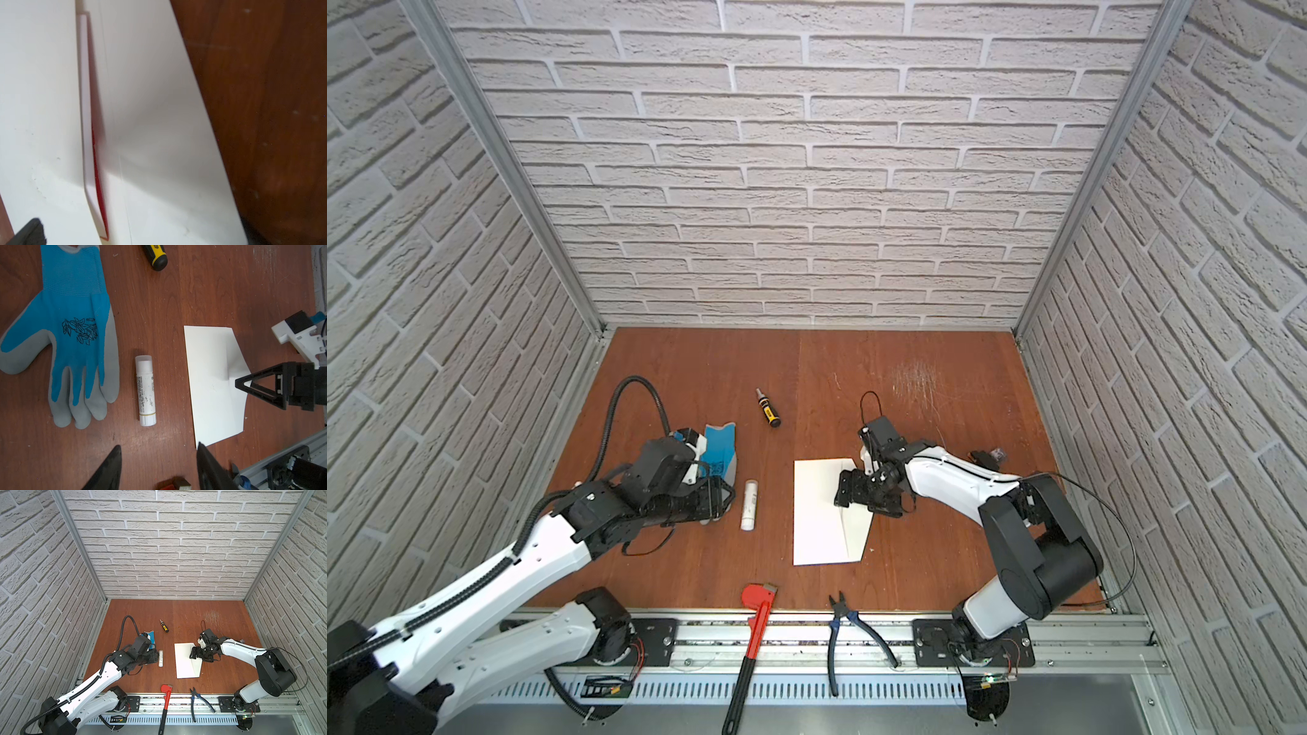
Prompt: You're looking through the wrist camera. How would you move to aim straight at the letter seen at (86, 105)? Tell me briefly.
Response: 0.022 meters left and 0.042 meters up should do it.

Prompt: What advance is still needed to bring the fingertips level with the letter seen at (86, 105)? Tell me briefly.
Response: I'd say 0.031 meters.

